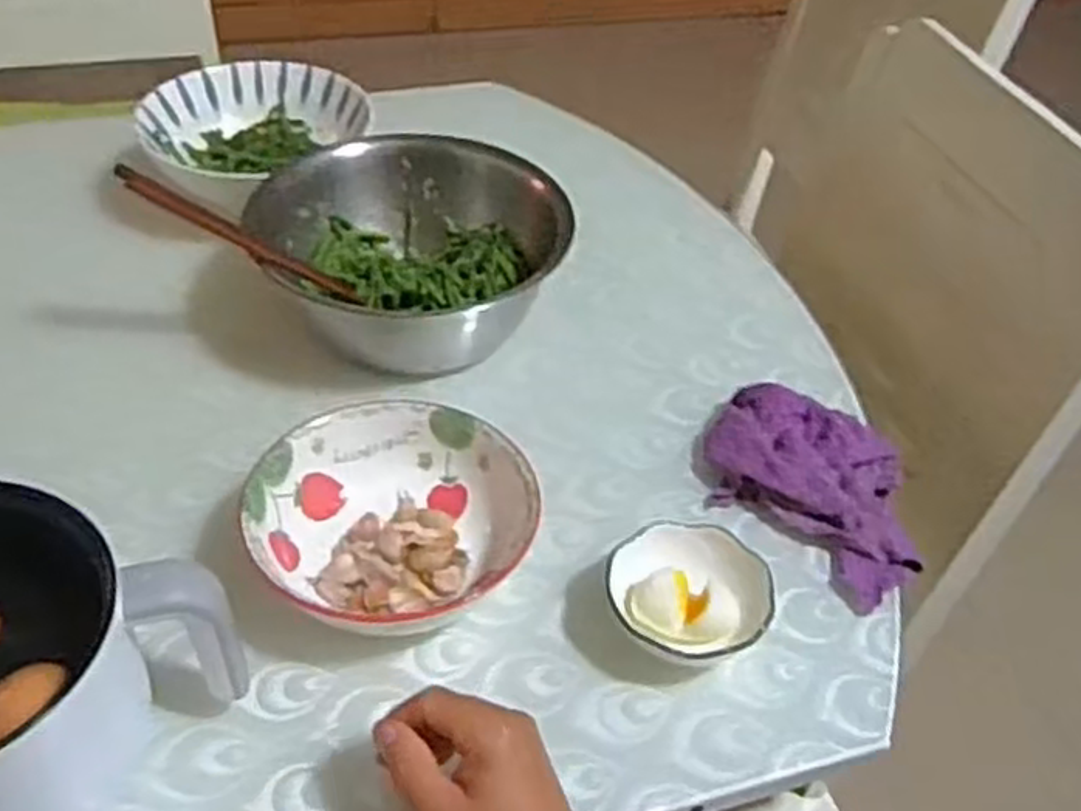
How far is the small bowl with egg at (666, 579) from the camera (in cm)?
64.9
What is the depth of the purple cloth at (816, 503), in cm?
74.0
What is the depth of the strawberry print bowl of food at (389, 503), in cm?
65.9
